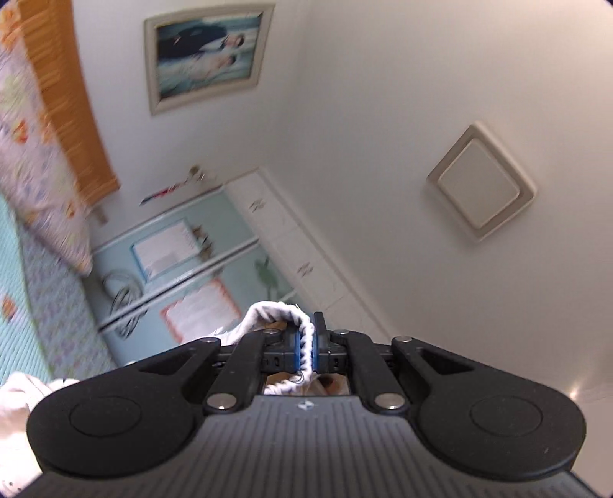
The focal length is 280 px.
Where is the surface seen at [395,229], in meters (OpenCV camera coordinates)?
(0.669, -0.157, 2.031)

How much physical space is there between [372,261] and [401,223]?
544mm

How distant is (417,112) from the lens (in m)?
1.46

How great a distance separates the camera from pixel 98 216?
1958 mm

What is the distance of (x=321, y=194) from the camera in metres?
2.59

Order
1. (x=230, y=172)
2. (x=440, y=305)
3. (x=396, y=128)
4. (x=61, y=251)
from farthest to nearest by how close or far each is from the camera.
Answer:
(x=230, y=172), (x=440, y=305), (x=396, y=128), (x=61, y=251)

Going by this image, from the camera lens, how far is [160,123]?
1765 mm

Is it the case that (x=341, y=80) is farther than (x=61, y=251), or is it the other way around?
(x=341, y=80)

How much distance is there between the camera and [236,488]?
0.03m

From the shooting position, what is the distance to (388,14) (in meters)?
1.20

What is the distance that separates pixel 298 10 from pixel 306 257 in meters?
2.22

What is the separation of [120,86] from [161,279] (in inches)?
65.65

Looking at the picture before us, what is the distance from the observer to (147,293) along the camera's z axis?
2.24 metres

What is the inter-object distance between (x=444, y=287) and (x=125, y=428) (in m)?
2.11

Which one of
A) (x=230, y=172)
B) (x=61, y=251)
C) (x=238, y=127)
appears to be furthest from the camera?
(x=230, y=172)

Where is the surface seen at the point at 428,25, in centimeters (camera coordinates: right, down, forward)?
(66.9, -121.4, 107.3)

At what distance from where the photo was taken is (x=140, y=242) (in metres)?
2.40

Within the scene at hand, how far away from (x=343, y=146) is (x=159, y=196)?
1687 mm

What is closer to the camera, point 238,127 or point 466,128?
point 466,128

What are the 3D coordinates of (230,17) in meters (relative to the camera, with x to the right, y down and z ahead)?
(-0.498, -1.546, 1.372)

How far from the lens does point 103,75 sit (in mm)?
1128

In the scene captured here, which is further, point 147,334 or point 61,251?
point 147,334

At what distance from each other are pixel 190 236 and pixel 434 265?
2146 mm
